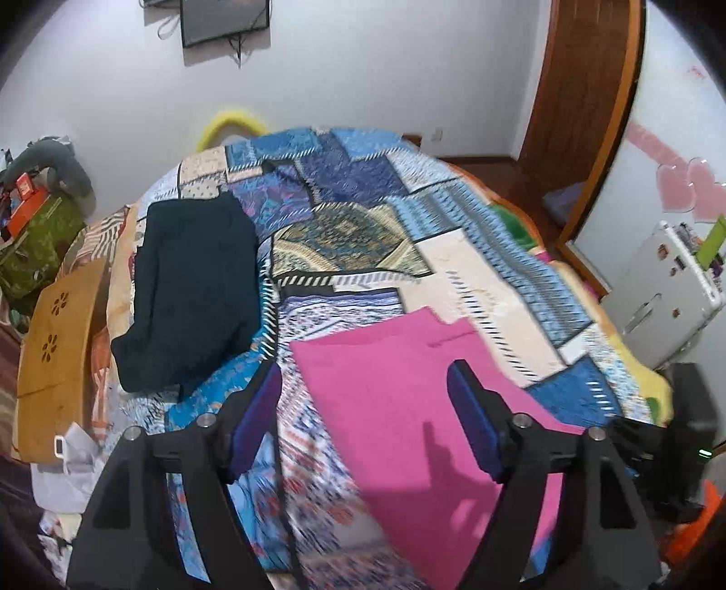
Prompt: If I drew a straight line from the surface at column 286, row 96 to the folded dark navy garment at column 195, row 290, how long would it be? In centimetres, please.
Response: Roughly 126.3 centimetres

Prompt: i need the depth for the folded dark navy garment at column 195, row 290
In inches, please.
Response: Roughly 13.3 inches

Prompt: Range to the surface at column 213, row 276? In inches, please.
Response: Roughly 13.7 inches

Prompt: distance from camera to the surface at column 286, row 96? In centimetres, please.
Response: Roughly 111.5 centimetres

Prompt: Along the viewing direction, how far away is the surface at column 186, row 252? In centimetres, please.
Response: Roughly 36.9 centimetres

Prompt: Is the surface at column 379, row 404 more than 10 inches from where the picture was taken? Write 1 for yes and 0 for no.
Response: 0

